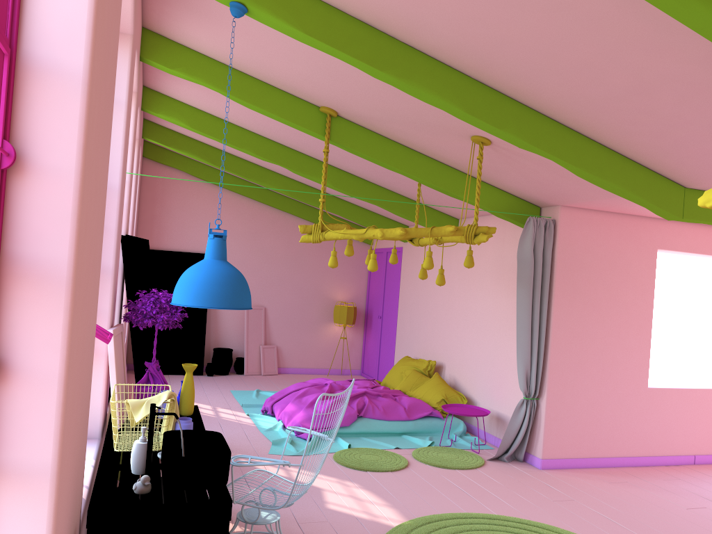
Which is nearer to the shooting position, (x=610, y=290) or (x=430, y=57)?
(x=430, y=57)

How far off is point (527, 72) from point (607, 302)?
147 inches

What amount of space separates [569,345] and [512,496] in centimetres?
192

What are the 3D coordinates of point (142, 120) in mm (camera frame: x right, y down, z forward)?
(-3002, -2155, 8658)

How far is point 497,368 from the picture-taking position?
779 cm

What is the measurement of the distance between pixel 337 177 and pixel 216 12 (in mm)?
3724

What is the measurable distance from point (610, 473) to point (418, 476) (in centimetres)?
228

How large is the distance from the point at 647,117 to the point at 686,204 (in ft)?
4.38

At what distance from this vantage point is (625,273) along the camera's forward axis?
715cm

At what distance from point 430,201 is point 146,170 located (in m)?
5.52

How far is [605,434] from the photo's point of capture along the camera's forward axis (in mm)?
7098

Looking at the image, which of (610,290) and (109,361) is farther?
(610,290)

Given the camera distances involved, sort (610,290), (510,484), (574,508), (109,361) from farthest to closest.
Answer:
(610,290) → (510,484) → (574,508) → (109,361)

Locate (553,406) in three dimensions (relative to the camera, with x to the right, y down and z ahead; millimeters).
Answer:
(2192, 1471, 6857)

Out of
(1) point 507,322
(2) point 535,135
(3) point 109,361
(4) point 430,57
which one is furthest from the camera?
(1) point 507,322

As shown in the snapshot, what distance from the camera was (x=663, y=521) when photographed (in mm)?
5505

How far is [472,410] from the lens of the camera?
25.1 feet

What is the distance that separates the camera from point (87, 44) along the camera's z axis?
1826mm

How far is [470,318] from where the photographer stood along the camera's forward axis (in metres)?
8.52

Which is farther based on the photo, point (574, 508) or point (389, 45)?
point (574, 508)

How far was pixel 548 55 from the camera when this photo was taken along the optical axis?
3.92 meters

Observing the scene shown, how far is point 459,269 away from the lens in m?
8.91

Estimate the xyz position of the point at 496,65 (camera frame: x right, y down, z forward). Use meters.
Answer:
(0.97, -1.44, 4.27)
